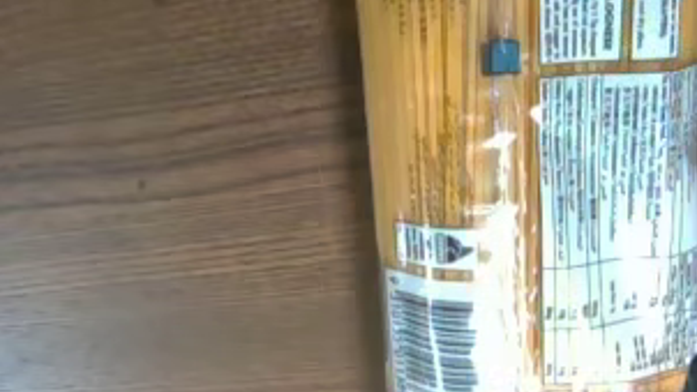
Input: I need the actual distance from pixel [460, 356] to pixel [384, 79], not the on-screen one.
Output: About 0.075m.
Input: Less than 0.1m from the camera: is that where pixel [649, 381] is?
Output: No
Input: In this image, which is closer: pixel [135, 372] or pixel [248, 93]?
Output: Pixel [248, 93], I think.
